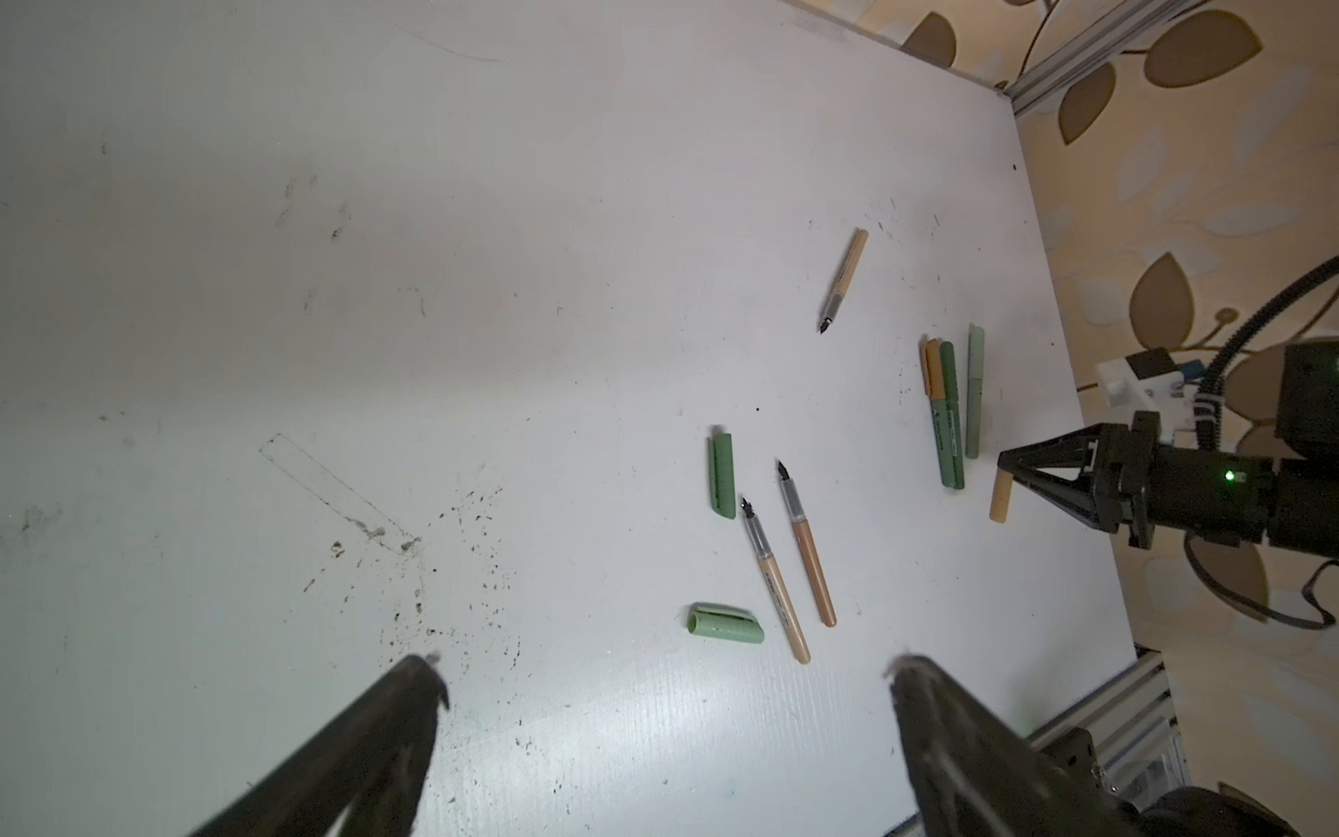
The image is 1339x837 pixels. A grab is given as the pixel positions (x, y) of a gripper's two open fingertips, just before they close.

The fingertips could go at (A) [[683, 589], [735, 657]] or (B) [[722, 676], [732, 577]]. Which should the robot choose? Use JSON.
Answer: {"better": "B", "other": "slips"}

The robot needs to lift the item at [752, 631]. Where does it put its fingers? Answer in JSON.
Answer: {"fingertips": [[720, 656], [728, 594]]}

